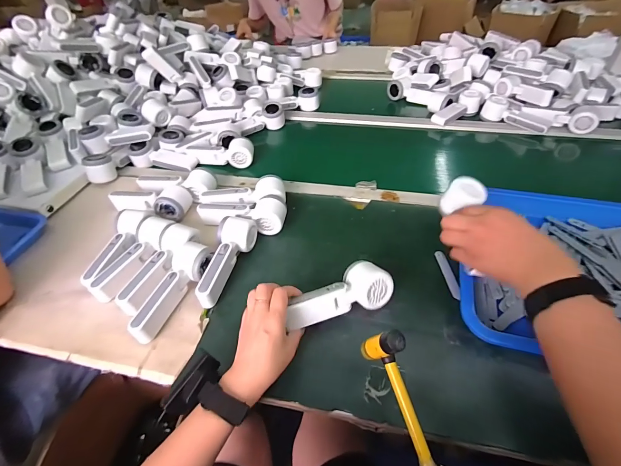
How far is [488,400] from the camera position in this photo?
402 mm

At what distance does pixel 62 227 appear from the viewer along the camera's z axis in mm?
679

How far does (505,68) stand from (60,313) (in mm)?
1224

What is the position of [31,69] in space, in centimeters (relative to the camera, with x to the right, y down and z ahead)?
(-72.7, -42.5, 84.3)

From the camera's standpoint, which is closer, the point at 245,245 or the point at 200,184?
the point at 245,245

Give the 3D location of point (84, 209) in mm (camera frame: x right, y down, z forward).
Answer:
(-499, -51, 716)

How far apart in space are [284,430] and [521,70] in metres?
1.108

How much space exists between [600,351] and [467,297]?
0.522 feet

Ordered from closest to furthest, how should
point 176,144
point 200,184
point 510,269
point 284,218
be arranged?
point 510,269
point 284,218
point 200,184
point 176,144

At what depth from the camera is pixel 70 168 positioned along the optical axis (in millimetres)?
746

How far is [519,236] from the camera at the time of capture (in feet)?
1.268

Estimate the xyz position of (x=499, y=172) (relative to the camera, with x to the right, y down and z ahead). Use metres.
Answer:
(0.676, -0.216, 1.155)

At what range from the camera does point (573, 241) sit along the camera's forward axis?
1.789ft

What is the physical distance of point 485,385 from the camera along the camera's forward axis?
1.346 ft

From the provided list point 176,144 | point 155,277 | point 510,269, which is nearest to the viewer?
point 510,269

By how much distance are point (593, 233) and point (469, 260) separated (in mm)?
296

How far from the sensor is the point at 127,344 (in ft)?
1.561

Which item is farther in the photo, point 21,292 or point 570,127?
point 570,127

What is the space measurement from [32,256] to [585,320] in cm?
85.7

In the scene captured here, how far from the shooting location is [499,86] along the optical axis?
936mm

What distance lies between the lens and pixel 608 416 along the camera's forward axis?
0.957 feet

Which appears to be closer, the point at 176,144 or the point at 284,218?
the point at 284,218

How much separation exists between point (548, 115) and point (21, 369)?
1294 millimetres
